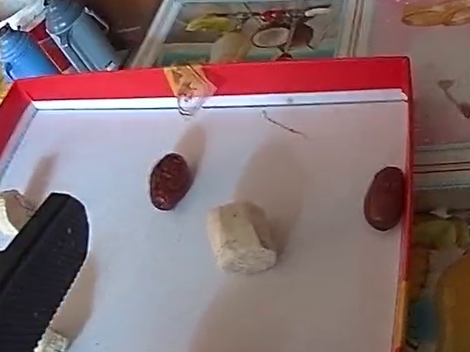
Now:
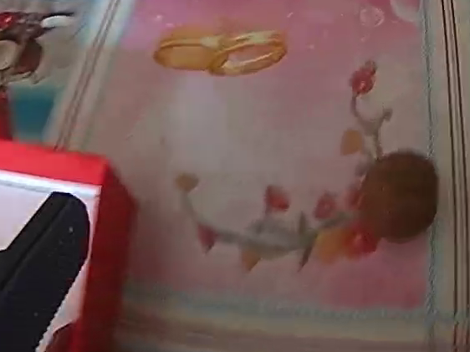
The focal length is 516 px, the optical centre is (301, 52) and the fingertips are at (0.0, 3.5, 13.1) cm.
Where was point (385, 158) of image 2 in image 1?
out of view
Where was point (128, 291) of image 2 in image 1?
[418, 151]
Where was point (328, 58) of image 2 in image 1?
out of view
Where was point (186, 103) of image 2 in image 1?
[433, 43]
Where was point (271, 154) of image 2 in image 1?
out of view
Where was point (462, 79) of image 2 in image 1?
out of view
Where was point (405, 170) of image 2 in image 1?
out of view
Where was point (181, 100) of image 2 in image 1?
[429, 42]
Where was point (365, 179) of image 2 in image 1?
out of view
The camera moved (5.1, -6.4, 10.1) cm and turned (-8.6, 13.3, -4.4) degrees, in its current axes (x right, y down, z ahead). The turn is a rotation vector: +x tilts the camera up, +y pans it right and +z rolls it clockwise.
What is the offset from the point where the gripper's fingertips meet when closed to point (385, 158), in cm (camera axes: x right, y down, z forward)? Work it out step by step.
In image 1: out of view, so can't triangulate
Depth by eye ~ 14.3 cm
Right of the camera = (x - centre x) * depth / focal length = (385 - 301) * 14.3 / 516 = 2.3 cm
Down from the camera = (y - centre y) * depth / focal length = (158 - 52) * 14.3 / 516 = 2.9 cm
Offset = (right, down, depth) - fingertips = (2.3, 2.9, 14.3) - (0.0, 3.5, 13.1) = (2.3, -0.6, 1.2) cm
Between the fingers? maybe
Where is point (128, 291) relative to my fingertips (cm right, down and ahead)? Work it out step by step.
In image 1: (418, 151)
Lens distortion: too large to triangulate
Depth by eye ~ 14.3 cm
Right of the camera ~ -5.5 cm
Down from the camera ~ 7.5 cm
Offset = (right, down, depth) - fingertips = (-5.5, 7.5, 14.3) - (0.0, 3.5, 13.1) = (-5.5, 4.0, 1.2) cm
Between the fingers? no
